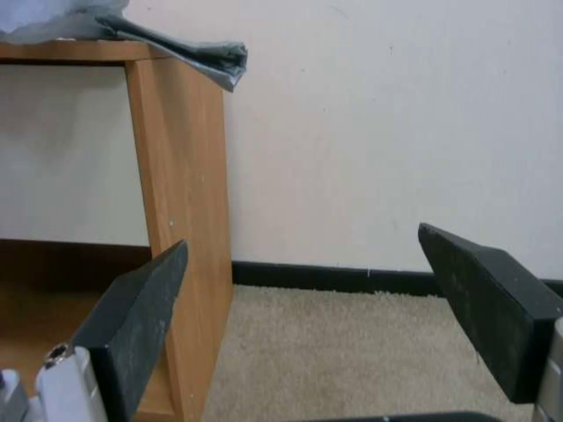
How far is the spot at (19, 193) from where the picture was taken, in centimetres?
34.1 centimetres
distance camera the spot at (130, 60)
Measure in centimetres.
27.6 centimetres
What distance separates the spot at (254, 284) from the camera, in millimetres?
797 millimetres
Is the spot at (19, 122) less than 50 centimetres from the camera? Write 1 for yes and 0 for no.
1
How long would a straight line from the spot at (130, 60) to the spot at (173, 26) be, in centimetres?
37.0 centimetres
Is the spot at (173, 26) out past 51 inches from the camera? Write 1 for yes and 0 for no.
0
